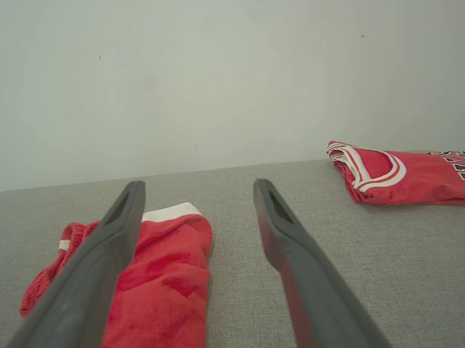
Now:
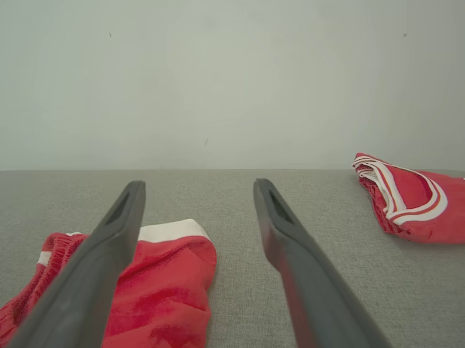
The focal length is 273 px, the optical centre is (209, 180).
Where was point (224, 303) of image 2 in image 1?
[221, 267]
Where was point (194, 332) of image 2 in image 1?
[198, 284]
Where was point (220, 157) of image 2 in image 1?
[210, 161]
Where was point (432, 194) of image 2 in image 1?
[393, 166]
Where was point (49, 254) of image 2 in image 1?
[67, 241]
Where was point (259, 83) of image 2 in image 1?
[239, 90]
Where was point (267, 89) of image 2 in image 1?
[247, 95]
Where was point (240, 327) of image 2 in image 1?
[236, 283]
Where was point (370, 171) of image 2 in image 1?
[341, 154]
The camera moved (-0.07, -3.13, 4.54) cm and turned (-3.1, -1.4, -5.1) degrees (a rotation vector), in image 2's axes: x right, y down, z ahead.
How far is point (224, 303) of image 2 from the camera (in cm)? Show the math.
Match in image 1: (221, 267)
Lens distortion: small
With the camera's turn undone = (221, 267) rotated by (3.1, 1.4, 5.1) degrees = (220, 252)
Parallax in y = 252 - 303 = -51 px
Pixels from centre = 252 - 180 = 72 px
Depth = (focal length · move down - pixels from centre · move ahead) / parallax = (273 · (-3.13) - 72 · 4.54) / (-51) = (-854.49 - 326.88) / (-51) = -1181.37 / (-51) = 23.2 cm
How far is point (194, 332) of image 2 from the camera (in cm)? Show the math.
Match in image 1: (198, 284)
Lens distortion: small
With the camera's turn undone = (198, 284) rotated by (3.1, 1.4, 5.1) degrees = (196, 266)
Parallax in y = 266 - 332 = -66 px
Pixels from centre = 266 - 180 = 86 px
Depth = (focal length · move down - pixels from centre · move ahead) / parallax = (273 · (-3.13) - 86 · 4.54) / (-66) = (-854.49 - 390.44) / (-66) = -1244.93 / (-66) = 18.9 cm
